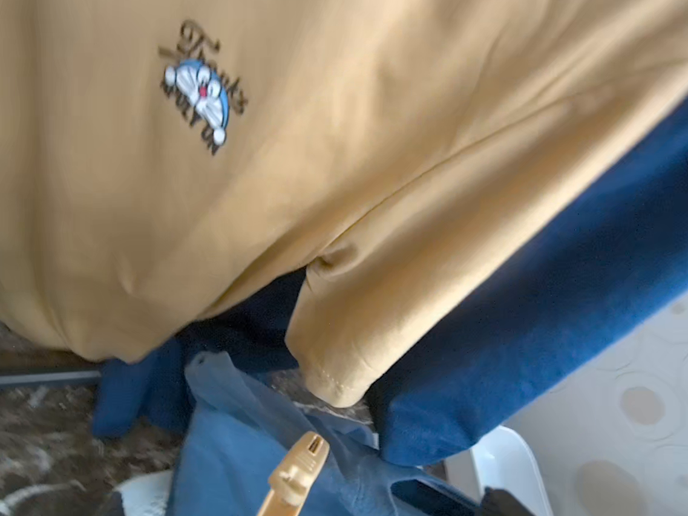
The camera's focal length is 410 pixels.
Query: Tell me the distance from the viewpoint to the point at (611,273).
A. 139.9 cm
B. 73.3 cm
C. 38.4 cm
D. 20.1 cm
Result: D
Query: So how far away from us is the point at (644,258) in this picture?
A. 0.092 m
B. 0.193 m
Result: B
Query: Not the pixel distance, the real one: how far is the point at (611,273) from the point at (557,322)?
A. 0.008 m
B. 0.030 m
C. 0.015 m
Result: B
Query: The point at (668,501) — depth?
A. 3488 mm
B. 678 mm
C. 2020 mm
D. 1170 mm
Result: B
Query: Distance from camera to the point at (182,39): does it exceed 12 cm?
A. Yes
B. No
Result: A
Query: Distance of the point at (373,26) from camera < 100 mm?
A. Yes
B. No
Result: B
